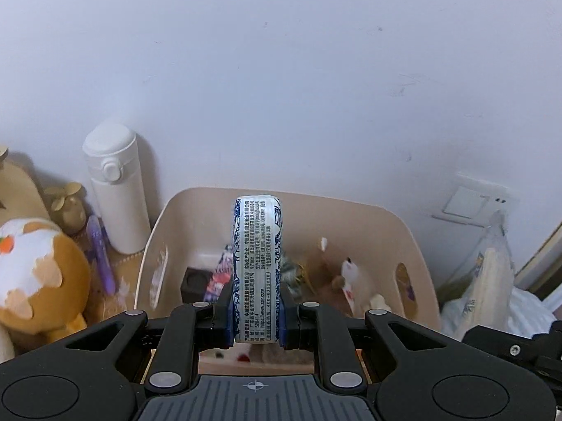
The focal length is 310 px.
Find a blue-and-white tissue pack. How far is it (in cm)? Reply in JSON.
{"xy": [257, 269], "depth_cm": 12.5}
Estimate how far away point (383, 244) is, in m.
0.376
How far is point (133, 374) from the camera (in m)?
0.075
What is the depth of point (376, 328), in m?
0.084
